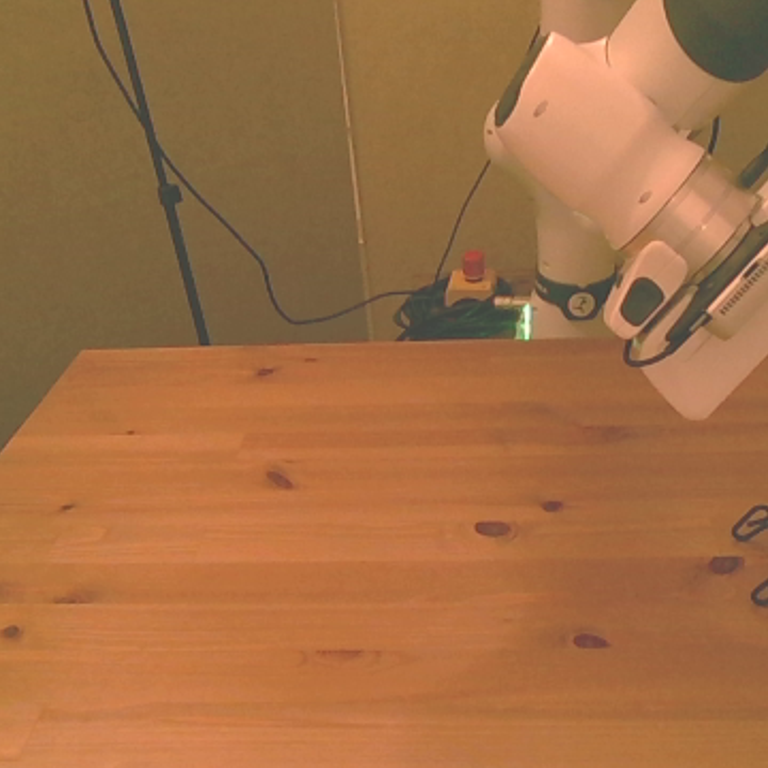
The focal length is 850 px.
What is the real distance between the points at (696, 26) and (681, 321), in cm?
18.4
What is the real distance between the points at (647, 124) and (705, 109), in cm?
6.0
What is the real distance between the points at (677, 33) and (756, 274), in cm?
16.3
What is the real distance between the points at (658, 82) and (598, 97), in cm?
5.6
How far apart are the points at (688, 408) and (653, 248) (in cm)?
11.7
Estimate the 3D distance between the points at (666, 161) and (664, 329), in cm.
11.0
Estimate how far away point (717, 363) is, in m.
0.583
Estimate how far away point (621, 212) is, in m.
0.551
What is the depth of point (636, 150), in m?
0.535
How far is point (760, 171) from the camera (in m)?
0.562
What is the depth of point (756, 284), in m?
0.568
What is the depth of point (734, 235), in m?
0.554
